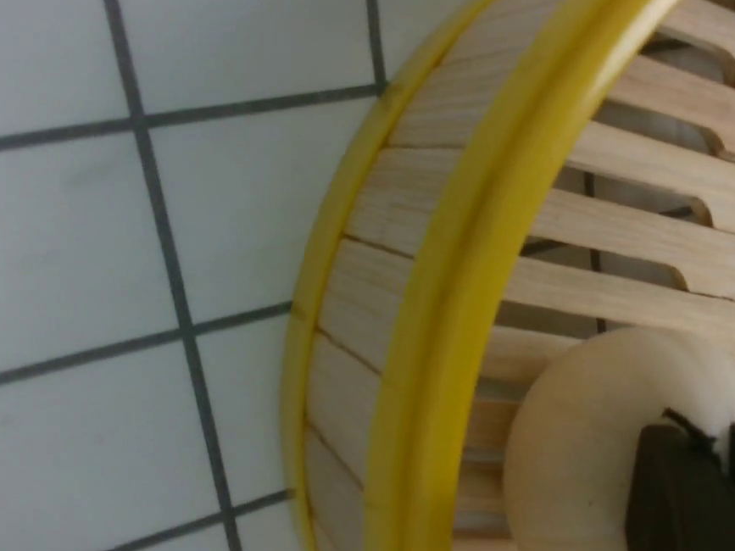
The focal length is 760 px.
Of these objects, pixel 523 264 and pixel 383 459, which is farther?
pixel 523 264

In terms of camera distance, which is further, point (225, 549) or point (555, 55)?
point (225, 549)

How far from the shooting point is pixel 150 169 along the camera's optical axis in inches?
5.65

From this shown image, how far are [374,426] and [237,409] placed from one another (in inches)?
2.03

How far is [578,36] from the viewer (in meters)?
0.106

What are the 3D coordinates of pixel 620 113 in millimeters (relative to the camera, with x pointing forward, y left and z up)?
(152, -50, 32)

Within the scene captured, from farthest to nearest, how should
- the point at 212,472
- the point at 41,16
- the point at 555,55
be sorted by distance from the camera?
1. the point at 212,472
2. the point at 41,16
3. the point at 555,55

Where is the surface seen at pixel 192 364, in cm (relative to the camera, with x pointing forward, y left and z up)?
(15.1, 3.4, -1.7)

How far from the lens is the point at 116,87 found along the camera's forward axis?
0.140 meters

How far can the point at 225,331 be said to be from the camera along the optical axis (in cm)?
15.2

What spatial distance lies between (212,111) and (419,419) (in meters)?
0.075

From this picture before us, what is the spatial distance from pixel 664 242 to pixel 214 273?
0.301 feet

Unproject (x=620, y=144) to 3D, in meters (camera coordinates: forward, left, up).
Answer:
(0.149, -0.050, 0.026)

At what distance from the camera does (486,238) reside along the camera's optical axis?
102 mm

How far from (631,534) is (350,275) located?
6.2 centimetres

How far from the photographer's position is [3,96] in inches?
5.28

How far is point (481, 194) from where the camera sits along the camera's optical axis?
10.5 cm

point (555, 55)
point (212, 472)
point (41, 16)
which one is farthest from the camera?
point (212, 472)

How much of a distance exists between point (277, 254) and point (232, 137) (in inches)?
0.95

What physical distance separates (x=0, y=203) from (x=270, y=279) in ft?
0.161

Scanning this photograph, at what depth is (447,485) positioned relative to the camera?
0.343 feet

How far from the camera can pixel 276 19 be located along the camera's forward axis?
149mm

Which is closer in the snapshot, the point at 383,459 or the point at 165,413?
the point at 383,459
